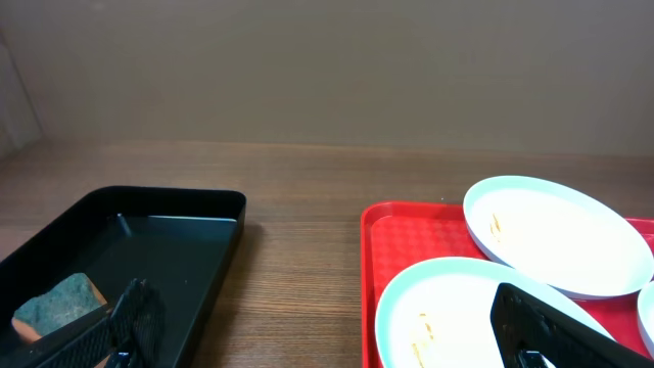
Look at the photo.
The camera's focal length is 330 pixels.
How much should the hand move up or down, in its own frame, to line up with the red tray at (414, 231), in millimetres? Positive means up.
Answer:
-152
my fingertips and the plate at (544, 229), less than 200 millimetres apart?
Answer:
no
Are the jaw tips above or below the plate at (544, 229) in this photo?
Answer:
below
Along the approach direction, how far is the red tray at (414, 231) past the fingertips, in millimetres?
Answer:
262
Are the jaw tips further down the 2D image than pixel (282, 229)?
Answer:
yes
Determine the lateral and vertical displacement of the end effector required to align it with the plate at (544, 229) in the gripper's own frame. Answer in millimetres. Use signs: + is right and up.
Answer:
(262, -151)
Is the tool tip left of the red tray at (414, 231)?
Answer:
yes
